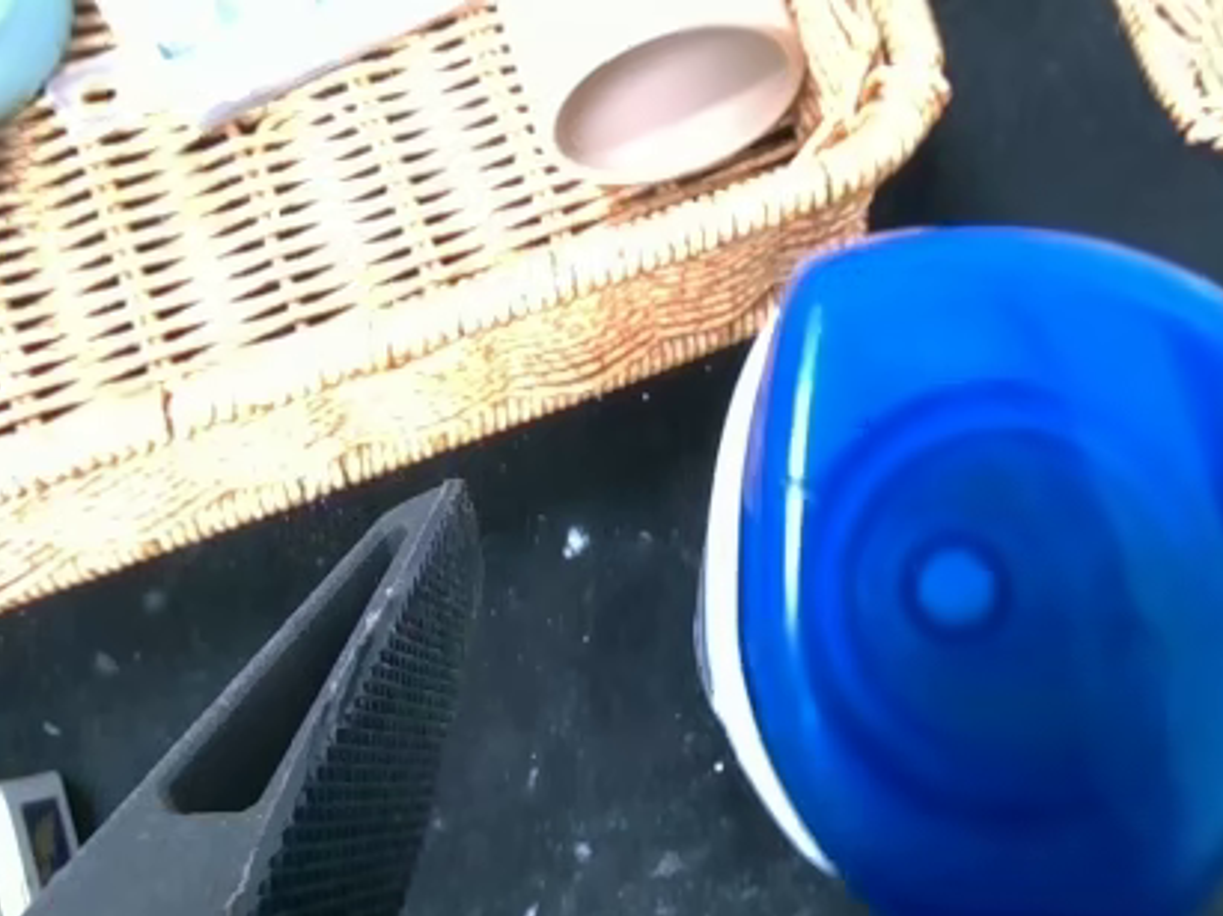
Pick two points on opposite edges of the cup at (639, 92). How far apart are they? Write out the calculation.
True size ≈ 5.4 cm
Opposite edges: (525, 92), (795, 92)
Size in pixels = 795 − 525 = 270 px
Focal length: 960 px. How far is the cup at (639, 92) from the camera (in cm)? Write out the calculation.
Distance from the camera = focal length × true size / size in pixels = 960 × 5.4 / 270 = 19.2 cm
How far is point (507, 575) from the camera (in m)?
0.211
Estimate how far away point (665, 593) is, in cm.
21.3
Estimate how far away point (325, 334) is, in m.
0.149
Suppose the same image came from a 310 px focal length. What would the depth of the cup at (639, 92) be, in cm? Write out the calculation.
Distance from the camera = focal length × true size / size in pixels = 310 × 5.4 / 270 = 6.2 cm
